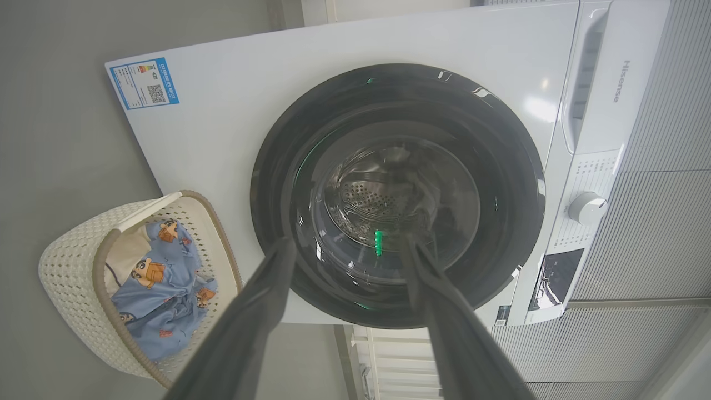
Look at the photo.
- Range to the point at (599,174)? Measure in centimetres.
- About 42.6 cm.
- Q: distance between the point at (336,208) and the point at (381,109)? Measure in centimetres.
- About 21.7 cm, straight-line.
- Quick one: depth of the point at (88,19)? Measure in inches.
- 15.8 in.
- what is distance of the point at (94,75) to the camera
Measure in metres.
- About 0.415 m.
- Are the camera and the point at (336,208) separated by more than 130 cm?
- No
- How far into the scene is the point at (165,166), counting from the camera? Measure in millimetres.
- 489 mm, roughly.
